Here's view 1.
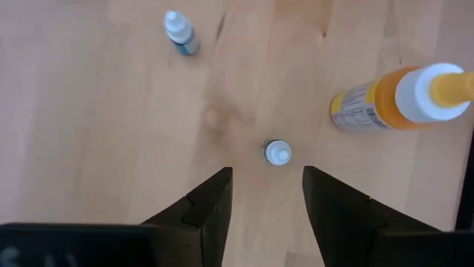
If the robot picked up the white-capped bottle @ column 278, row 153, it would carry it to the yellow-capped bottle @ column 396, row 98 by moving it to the right in the frame.
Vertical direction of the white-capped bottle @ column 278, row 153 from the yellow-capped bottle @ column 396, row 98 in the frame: down
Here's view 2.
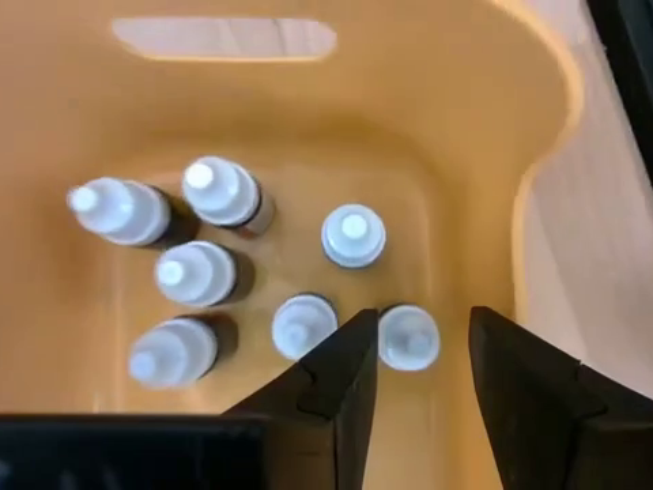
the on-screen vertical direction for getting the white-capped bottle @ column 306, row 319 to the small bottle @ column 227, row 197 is up
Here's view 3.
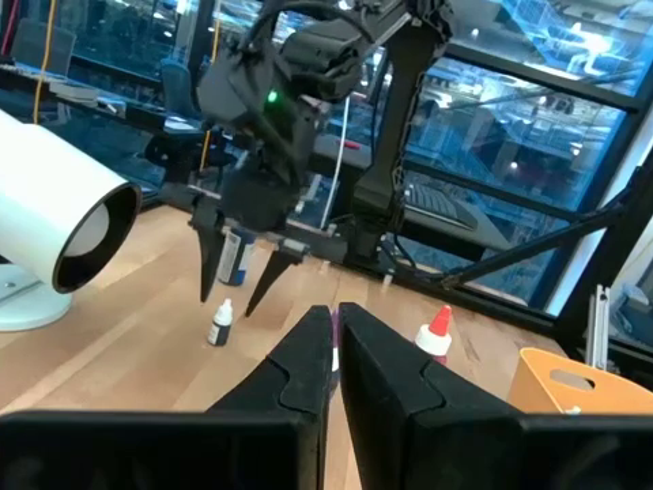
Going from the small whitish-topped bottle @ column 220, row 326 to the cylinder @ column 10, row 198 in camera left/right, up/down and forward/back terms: 13.3 cm to the left, 11.2 cm up and 11.4 cm back.
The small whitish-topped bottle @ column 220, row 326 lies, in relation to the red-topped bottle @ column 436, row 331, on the left side of it in the image.
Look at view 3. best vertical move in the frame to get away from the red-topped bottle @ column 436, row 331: up
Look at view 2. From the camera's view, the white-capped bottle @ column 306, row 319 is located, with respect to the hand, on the left.
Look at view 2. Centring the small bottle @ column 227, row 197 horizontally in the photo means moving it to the right.
